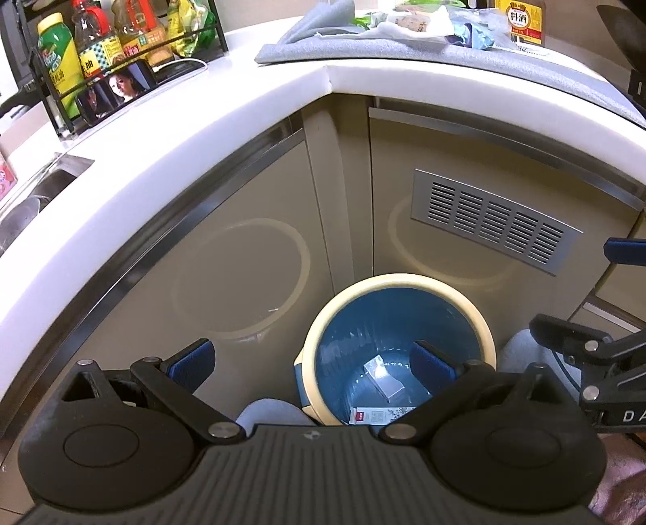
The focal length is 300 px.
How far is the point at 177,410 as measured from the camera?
0.214ft

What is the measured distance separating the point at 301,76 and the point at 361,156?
15.0 centimetres

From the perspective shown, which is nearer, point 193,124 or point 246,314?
point 193,124

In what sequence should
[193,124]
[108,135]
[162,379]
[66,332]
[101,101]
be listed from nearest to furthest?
[162,379] < [66,332] < [193,124] < [108,135] < [101,101]

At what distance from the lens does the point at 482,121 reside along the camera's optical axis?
255 mm

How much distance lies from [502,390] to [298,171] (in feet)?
1.026

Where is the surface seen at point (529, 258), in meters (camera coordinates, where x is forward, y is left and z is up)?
(0.325, -0.284, 0.015)

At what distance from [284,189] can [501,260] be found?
11.98 inches

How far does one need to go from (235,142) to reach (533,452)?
10.46 inches

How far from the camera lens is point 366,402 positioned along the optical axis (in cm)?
61.0

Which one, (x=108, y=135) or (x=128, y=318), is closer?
(x=128, y=318)

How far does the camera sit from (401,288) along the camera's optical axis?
1.589 feet

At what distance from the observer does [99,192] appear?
0.172 m

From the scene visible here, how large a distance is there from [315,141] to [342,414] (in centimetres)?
52.6

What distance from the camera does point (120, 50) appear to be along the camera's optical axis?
37.5 cm

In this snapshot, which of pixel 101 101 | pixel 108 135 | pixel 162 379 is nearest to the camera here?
pixel 162 379

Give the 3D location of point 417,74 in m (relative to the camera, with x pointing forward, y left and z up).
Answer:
(0.239, -0.101, 0.192)

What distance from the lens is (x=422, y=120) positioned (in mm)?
293

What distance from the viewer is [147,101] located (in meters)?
0.370

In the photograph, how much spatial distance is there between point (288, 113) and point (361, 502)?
0.995 feet

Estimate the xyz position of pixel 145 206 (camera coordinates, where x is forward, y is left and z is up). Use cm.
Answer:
(18.6, 12.0, 4.5)

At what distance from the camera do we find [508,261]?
35.3 centimetres

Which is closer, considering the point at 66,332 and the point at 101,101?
the point at 66,332
